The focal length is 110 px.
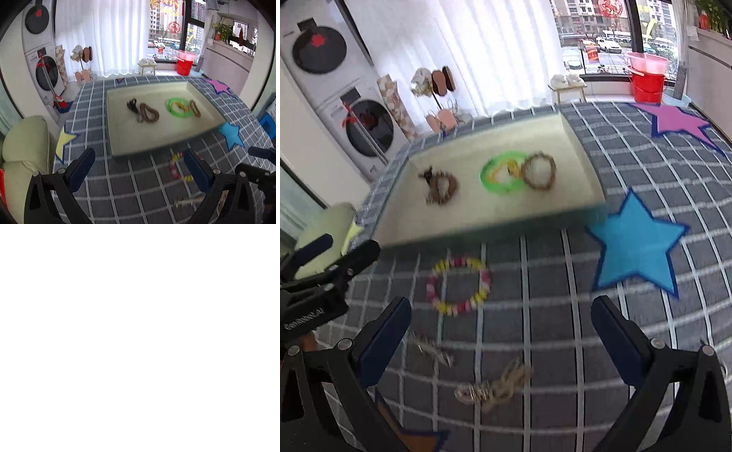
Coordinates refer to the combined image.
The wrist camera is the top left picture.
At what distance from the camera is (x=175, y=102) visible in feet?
0.96

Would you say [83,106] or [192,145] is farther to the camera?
[83,106]

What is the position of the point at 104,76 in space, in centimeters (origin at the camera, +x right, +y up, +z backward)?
(-62.1, 74.7, -172.6)

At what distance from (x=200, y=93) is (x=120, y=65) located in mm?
1665

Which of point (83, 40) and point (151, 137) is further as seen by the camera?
point (83, 40)

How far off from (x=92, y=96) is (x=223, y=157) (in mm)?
418

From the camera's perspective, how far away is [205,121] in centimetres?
25.3

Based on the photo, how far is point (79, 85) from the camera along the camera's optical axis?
1.53m

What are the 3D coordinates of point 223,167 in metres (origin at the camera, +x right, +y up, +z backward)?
(0.185, -0.109, -0.161)

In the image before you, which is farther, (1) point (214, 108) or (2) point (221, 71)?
(2) point (221, 71)

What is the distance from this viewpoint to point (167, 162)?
7.18 inches

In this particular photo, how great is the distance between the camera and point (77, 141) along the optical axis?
0.21 meters

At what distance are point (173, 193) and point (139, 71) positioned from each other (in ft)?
6.04

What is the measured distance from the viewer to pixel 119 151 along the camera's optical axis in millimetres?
196

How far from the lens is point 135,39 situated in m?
1.35

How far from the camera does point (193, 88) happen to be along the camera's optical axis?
0.33m

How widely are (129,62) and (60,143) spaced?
1.75m
